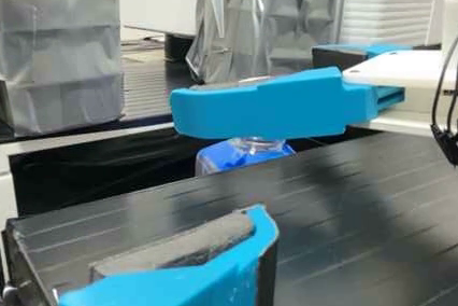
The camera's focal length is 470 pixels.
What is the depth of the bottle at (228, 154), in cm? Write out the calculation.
Physical span ≈ 7.0 cm
Edges: (196, 162), (286, 141)
Span in pixels = √((286 − 196)² + (162 − 141)²) = 92 px
Distance from the camera = focal length × physical span / span in pixels = 470 × 7.0 / 92 = 35.8 cm
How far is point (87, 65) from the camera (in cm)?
34.5
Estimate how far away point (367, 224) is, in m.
0.229
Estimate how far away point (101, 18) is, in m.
0.342
